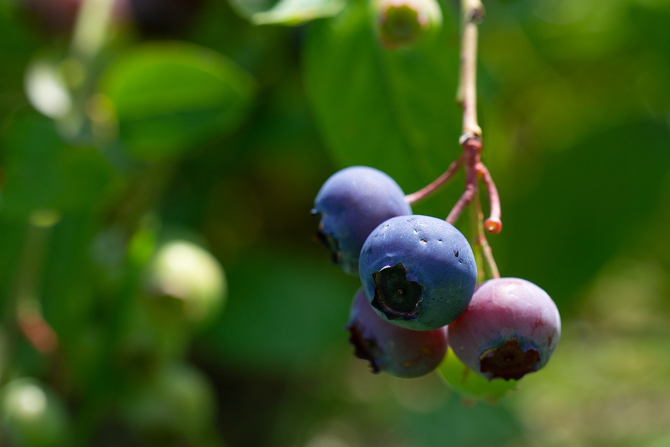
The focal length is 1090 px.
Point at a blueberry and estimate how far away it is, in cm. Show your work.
Position in the image: (418, 272)
Edges: (370, 234), (465, 308)
Size in the image = sqrt((465 - 370)^2 + (308 - 234)^2) = 120 px
Real size: about 1.4 cm
Distance from the camera = focal length * real size / size in the image = 1090 * 1.4 / 120 = 12.7 cm
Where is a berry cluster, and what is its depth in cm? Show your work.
Position in the image: (427, 287)
Edges: (316, 198), (535, 370)
Size in the image = sqrt((535 - 316)^2 + (370 - 198)^2) = 278 px
Real size: about 3.3 cm
Distance from the camera = focal length * real size / size in the image = 1090 * 3.3 / 278 = 12.9 cm
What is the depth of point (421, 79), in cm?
17.0
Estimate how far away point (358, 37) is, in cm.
17.8
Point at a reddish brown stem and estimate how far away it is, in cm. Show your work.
Position in the image: (469, 176)
Edges: (453, 224), (476, 135)
Size in the image = sqrt((476 - 453)^2 + (224 - 135)^2) = 92 px
Real size: about 1.1 cm
Distance from the camera = focal length * real size / size in the image = 1090 * 1.1 / 92 = 13.0 cm
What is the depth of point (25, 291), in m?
0.199
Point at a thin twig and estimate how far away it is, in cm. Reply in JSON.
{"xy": [492, 201], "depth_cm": 13.5}
